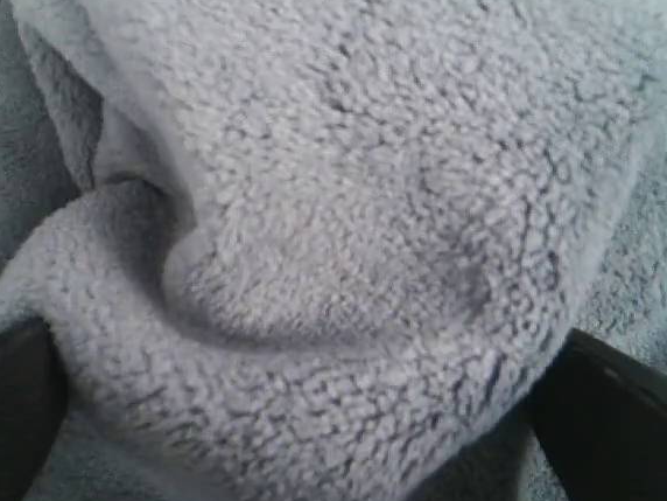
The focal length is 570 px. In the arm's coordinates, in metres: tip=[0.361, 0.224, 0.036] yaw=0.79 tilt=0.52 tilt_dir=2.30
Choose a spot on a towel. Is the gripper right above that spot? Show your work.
Towel: pixel (308, 216)
Spot straight below the gripper: (300, 393)
Gap right in the image ≈ -0.002 m
Gap up in the image ≈ 0.030 m
Image right, in the arm's axes = (cos(yaw), sin(yaw)) = (cos(0.79), sin(0.79)) = (0.704, 0.710)
Image up, in the arm's axes = (-sin(yaw), cos(yaw)) = (-0.710, 0.704)
Move = gap right · image right + gap up · image up = -0.002 · (0.704, 0.710) + 0.030 · (-0.710, 0.704) = (-0.023, 0.020) m
New position = tip + move = (0.361, 0.224) + (-0.023, 0.020) = (0.338, 0.244) m
Length of the move = √((-0.023)² + 0.020²) = 0.030 m
Lined up (within 0.02 m)? 0.030 ≥ 0.02, so no
